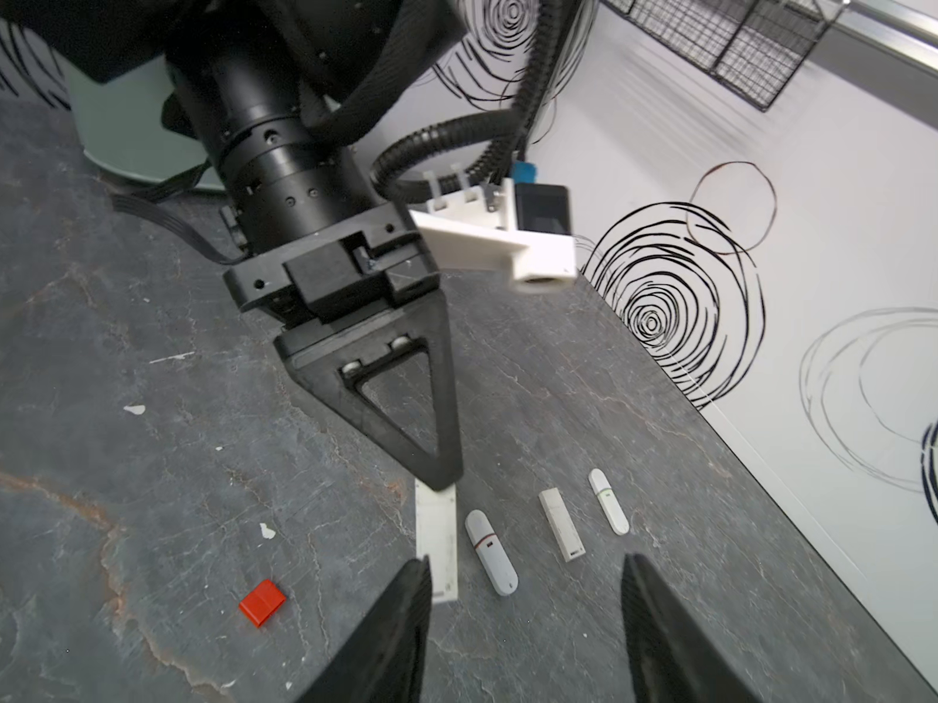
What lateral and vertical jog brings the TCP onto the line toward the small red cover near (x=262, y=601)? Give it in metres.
left by 0.148 m and down by 0.127 m
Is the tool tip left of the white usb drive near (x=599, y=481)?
yes
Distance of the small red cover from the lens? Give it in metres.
about 0.219 m
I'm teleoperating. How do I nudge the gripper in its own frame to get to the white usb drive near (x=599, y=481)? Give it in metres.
right by 0.068 m, down by 0.192 m and forward by 0.229 m
